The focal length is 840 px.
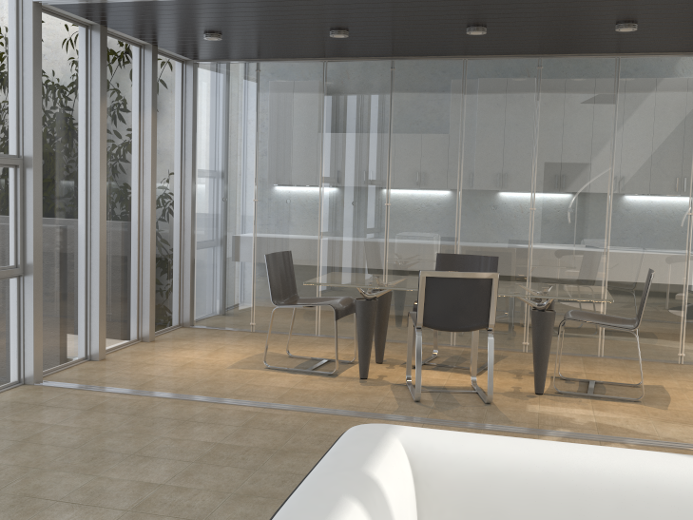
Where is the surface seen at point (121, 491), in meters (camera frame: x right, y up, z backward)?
(-1.06, -1.10, -3.94)

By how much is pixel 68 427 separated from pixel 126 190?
2946mm

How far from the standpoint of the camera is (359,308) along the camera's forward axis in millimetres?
6411

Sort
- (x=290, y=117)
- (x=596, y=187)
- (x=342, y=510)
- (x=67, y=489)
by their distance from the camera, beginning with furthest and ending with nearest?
1. (x=290, y=117)
2. (x=596, y=187)
3. (x=67, y=489)
4. (x=342, y=510)

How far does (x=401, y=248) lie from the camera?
26.4 feet

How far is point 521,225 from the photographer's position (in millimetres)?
7770

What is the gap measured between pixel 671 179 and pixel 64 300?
5.22 m

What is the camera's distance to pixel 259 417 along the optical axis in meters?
5.31

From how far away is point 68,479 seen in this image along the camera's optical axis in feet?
13.4

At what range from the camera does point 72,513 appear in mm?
3652

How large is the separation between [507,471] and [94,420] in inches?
132

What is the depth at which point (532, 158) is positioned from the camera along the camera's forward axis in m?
7.70

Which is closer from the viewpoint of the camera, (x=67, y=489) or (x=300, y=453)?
(x=67, y=489)

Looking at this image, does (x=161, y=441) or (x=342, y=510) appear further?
(x=161, y=441)

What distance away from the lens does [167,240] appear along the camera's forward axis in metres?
8.26

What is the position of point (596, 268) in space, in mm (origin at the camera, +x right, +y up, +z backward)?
(2248, -78, -7685)

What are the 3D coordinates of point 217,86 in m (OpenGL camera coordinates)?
(-1.29, 1.73, -8.37)

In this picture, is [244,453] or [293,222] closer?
[244,453]

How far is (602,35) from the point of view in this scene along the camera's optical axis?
6633mm

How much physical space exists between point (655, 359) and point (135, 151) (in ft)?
16.4

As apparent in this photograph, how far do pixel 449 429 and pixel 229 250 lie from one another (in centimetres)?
388

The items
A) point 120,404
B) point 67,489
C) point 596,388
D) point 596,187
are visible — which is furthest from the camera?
point 596,187

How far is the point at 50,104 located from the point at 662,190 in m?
5.15
